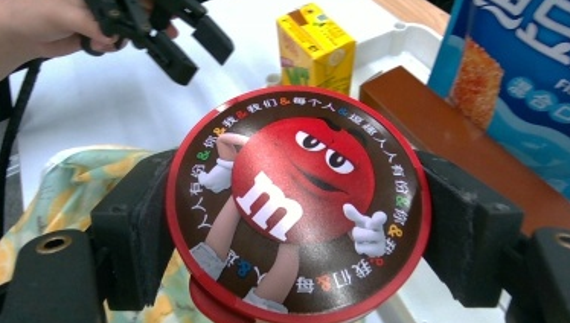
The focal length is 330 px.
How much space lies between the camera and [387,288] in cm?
7.3

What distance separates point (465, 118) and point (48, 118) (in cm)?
45.9

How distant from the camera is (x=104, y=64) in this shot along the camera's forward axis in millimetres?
444

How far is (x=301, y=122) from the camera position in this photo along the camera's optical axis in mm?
92

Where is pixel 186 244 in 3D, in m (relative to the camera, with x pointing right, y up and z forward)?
(-0.022, -0.019, 0.074)

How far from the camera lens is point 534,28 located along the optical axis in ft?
0.694

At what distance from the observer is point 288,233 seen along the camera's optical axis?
76mm

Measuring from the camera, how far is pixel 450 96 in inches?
11.72

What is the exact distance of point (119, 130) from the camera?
376 millimetres

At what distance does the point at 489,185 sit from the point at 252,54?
312 mm

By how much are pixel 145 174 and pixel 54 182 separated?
0.218 meters

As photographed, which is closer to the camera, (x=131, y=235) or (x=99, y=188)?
(x=131, y=235)

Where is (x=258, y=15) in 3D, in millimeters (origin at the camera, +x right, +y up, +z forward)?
(-39, 212, 480)

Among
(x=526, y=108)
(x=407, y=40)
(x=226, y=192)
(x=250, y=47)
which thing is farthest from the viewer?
(x=250, y=47)

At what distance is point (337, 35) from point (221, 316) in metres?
0.241

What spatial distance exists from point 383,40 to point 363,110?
0.326 meters

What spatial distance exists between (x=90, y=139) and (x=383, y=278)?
0.390 meters

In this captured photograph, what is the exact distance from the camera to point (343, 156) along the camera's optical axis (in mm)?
87

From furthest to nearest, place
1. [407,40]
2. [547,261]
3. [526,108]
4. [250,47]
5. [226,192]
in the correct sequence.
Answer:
[250,47]
[407,40]
[526,108]
[226,192]
[547,261]

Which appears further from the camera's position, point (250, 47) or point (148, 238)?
point (250, 47)

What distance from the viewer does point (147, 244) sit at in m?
0.071

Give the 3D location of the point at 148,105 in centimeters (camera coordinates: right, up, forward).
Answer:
(-16.5, 6.7, 39.4)
